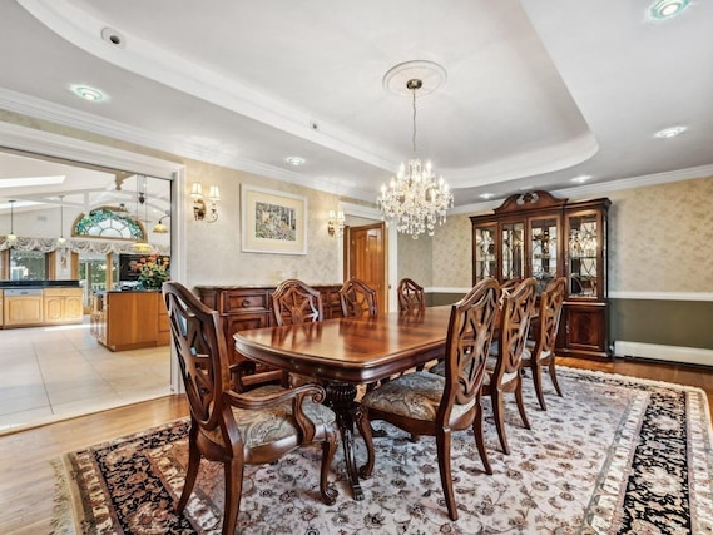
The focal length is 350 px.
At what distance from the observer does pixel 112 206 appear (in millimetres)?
9106

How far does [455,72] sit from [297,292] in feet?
6.39

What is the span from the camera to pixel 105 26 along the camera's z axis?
6.50ft

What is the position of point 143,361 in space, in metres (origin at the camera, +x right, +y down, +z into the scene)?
(-2.71, 1.20, 4.47)

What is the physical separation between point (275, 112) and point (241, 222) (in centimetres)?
130

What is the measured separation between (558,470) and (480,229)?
13.1 feet

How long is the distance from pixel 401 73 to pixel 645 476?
108 inches

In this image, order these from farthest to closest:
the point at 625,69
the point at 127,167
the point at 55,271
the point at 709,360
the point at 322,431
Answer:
1. the point at 55,271
2. the point at 709,360
3. the point at 127,167
4. the point at 625,69
5. the point at 322,431

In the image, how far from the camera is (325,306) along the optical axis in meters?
3.95

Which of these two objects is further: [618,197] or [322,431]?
[618,197]

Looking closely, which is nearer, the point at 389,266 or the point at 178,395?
the point at 178,395

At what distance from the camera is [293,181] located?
166 inches

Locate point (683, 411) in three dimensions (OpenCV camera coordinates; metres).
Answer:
(2.45, 1.08, 2.53)

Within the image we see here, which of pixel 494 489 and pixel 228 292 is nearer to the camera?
pixel 494 489

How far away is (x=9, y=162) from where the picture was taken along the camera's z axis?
5.15 metres

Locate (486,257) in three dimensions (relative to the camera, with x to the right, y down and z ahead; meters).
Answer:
(2.02, -0.16, 5.31)

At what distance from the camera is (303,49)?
2175 millimetres

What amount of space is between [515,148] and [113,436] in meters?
4.50

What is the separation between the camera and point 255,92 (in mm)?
2685

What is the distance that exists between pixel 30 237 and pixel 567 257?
11720 mm

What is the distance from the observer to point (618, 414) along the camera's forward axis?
252cm

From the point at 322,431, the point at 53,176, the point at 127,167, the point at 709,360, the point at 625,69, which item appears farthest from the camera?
the point at 53,176

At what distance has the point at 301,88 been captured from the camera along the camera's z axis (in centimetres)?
263
